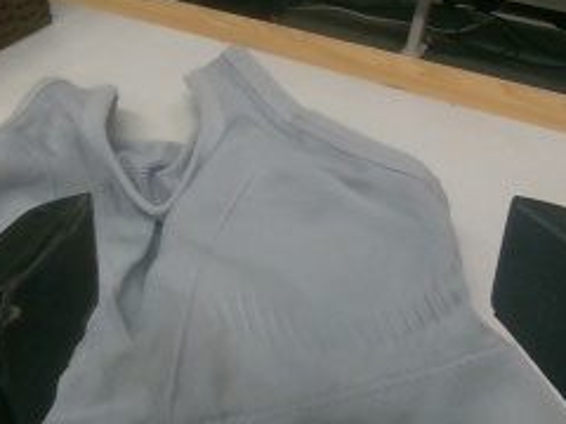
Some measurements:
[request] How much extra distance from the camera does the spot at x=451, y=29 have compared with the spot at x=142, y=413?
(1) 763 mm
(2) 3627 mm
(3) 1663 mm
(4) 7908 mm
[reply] (3)
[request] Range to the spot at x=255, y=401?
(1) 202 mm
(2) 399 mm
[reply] (1)
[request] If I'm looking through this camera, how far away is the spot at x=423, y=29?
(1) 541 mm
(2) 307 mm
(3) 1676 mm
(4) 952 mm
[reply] (3)
